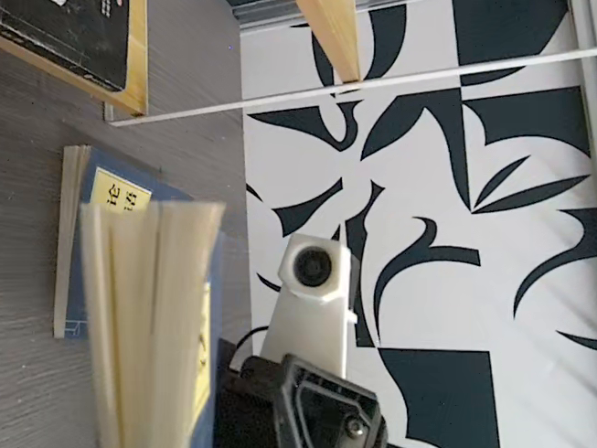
The camera depth at point (566,444) is 86.2 cm.
The distance of point (278,386) from point (566,444) is about 70.5 cm.
The distance between the lens and point (281,215) is 94.8 cm.
The pages located at (150,356) appear at a camera distance of 7.7 cm.
The depth of point (291,282) is 35.5 cm.
The distance of the pages located at (150,356) from point (142,100) is about 43.9 cm.
